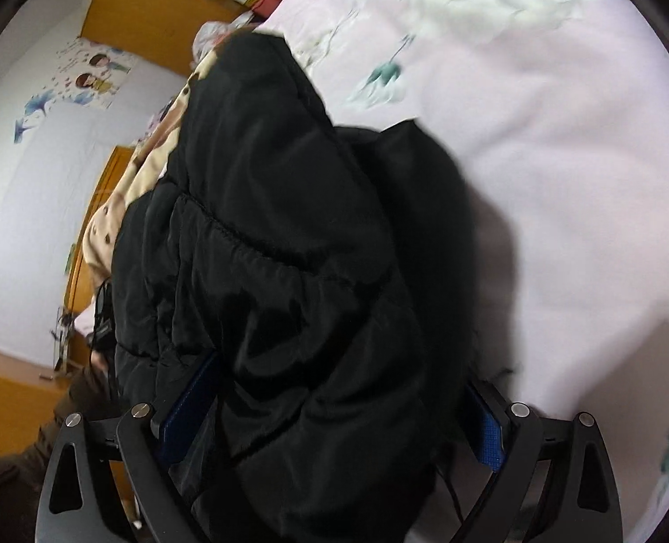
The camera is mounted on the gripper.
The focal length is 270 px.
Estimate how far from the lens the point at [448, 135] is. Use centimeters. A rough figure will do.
12 cm
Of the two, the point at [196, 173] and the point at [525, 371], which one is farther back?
the point at [196, 173]
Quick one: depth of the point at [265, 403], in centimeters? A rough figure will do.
9 cm
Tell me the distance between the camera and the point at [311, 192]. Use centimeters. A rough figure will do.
8 cm
